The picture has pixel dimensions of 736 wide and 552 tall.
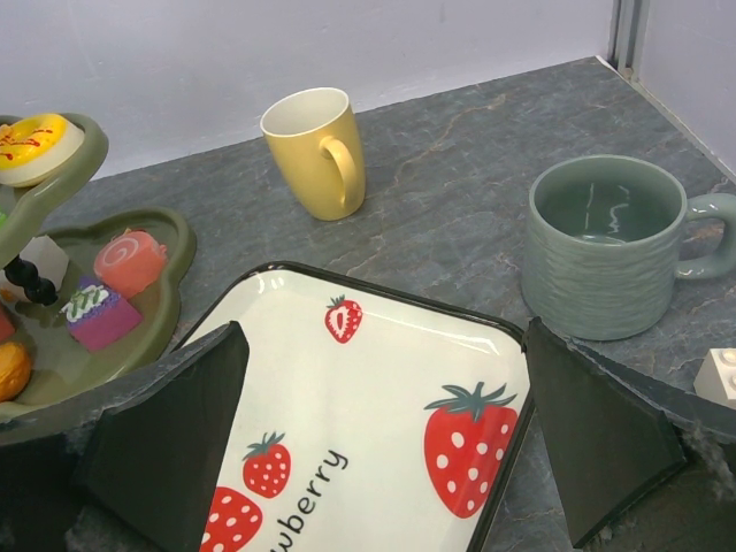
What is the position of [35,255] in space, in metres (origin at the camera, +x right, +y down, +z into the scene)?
(-0.316, -0.019, 0.483)

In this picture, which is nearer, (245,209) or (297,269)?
(297,269)

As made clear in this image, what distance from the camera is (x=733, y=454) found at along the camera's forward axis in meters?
0.058

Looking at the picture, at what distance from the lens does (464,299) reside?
0.377 meters

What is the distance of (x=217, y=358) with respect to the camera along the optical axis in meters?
0.127

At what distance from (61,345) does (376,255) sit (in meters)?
0.286

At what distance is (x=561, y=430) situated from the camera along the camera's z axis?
0.383 feet

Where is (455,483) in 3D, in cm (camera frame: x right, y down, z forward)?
(5.1, 11.9, 28.2)

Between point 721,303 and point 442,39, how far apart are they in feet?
1.421

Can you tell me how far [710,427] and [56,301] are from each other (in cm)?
53.0

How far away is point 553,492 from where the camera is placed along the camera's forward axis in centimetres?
26.9

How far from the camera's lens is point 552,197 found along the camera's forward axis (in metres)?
0.330

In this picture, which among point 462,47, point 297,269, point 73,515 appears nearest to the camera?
point 73,515

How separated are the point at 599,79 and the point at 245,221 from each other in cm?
42.2

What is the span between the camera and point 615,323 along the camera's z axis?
30.9 cm

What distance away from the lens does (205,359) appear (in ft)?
0.389

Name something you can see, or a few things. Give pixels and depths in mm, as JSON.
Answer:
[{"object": "yellow mug", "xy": [315, 153], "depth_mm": 414}, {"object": "olive three-tier stand", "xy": [53, 346], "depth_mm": 444}]

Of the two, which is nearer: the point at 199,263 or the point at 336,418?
the point at 336,418
